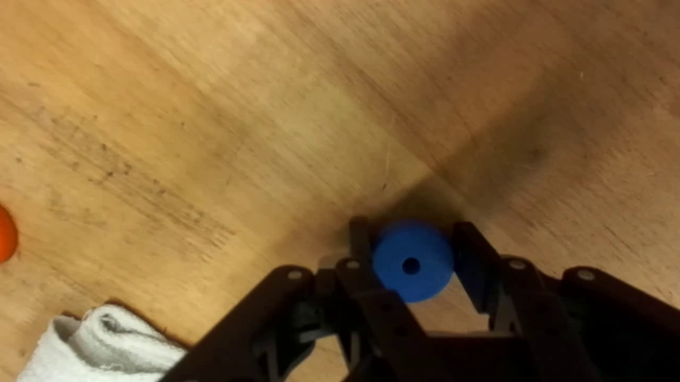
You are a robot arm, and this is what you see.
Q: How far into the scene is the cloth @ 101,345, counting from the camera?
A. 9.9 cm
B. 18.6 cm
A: B.
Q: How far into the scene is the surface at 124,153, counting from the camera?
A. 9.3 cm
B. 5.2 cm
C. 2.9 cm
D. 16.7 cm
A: D.
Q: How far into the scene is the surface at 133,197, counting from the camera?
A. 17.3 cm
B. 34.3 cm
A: A.
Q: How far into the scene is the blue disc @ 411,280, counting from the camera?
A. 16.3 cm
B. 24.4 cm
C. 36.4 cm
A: A.
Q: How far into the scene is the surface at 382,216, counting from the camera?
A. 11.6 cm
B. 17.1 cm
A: B.
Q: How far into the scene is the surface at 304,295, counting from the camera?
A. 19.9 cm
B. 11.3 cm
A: B.
